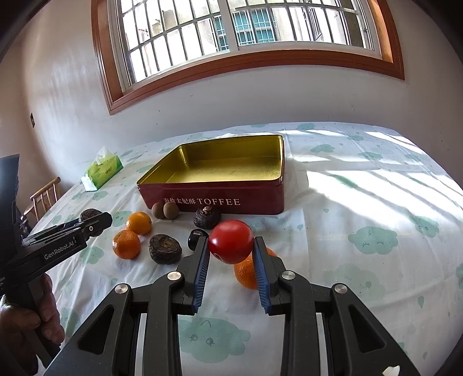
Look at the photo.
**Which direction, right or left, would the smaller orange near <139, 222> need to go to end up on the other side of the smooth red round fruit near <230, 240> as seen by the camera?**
Right

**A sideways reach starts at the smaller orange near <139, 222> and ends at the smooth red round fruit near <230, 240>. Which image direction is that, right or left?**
Right

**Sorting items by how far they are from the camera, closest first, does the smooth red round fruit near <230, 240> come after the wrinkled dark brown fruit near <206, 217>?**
No

